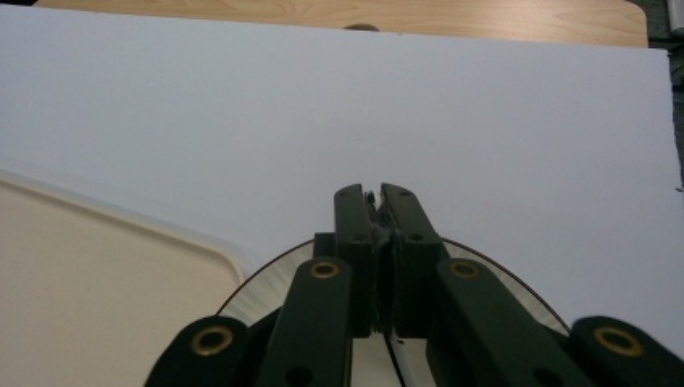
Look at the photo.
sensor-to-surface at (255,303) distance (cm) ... 17.5
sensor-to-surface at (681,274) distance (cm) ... 17.7
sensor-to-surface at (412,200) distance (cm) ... 10.4
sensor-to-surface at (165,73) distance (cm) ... 34.4
